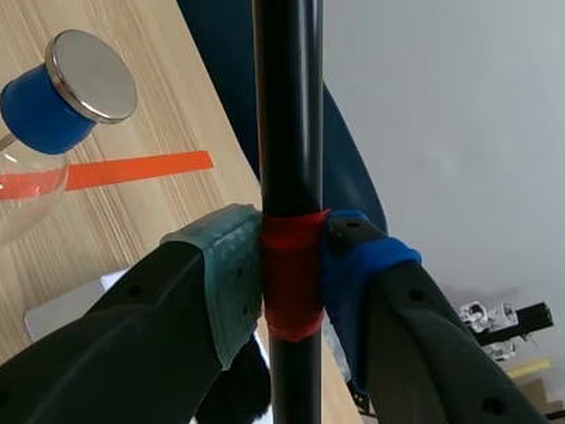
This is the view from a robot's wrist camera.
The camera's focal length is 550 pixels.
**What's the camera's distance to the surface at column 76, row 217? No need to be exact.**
Close to 43 cm.

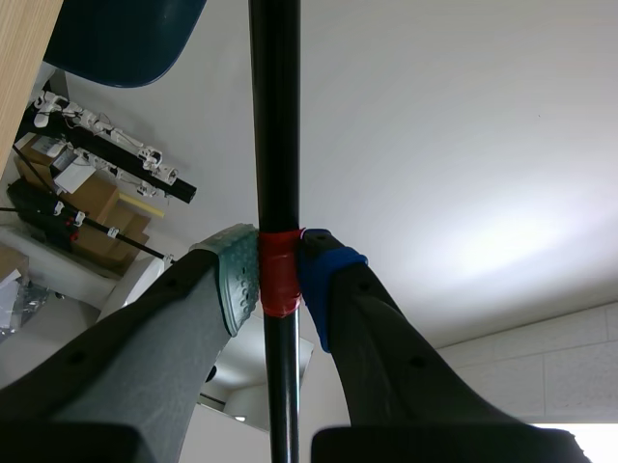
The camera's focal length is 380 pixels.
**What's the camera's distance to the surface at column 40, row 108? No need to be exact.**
Close to 152 cm.

